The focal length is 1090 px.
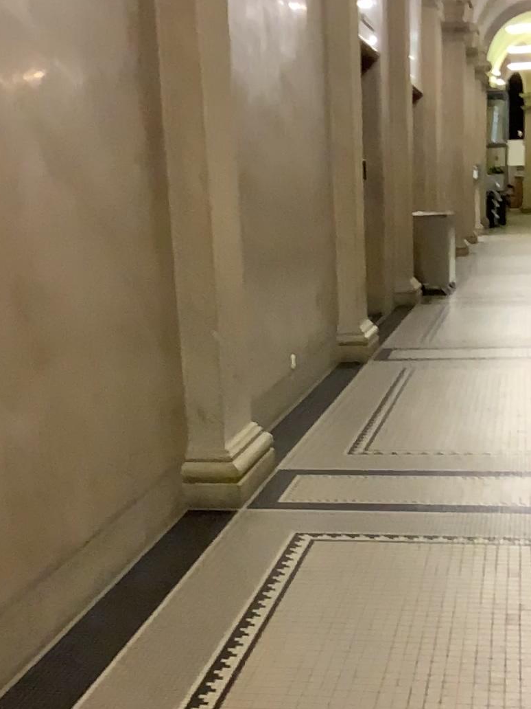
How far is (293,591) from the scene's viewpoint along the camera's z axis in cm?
389

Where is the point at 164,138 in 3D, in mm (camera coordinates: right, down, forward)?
(-427, -914, 4772)

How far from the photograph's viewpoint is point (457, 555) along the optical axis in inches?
164

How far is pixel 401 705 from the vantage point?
297cm

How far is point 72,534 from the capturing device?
3757 mm

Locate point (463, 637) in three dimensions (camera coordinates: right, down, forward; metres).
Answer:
(0.63, 0.90, 3.39)

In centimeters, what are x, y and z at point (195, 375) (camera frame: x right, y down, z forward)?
(-31, 10, 493)

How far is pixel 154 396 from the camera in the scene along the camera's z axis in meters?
4.73

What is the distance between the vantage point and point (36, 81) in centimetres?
355

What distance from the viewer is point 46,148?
3616 mm

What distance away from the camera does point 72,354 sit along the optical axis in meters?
3.81

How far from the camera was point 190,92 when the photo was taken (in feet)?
15.8
